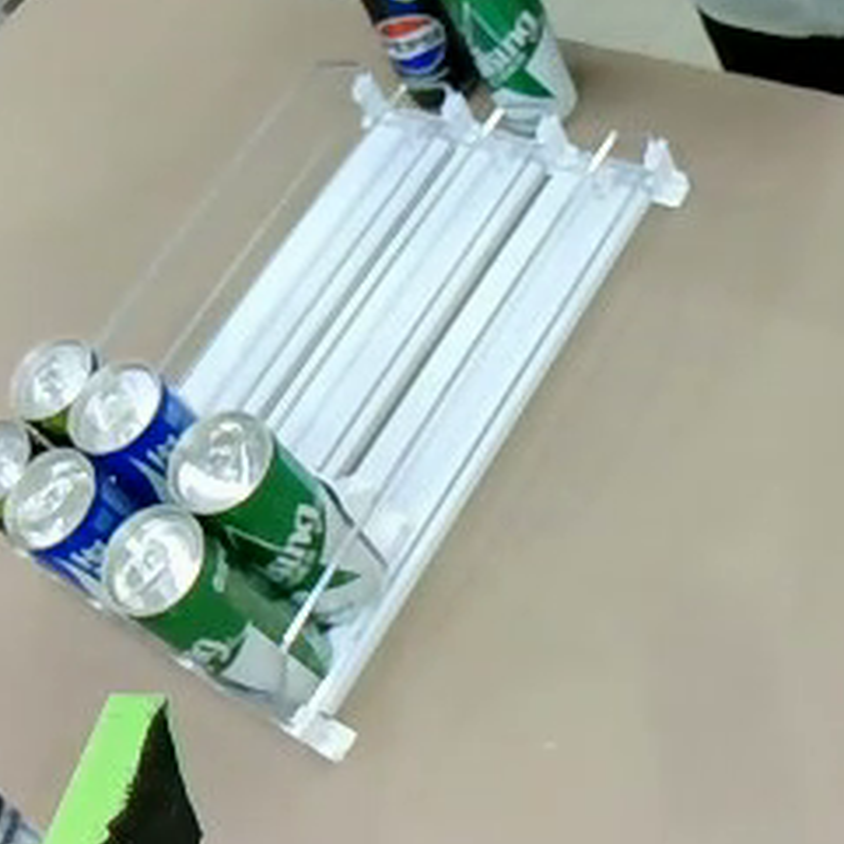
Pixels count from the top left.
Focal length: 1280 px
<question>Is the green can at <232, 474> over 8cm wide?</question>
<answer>no</answer>
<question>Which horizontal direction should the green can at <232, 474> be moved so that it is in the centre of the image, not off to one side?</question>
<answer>right</answer>
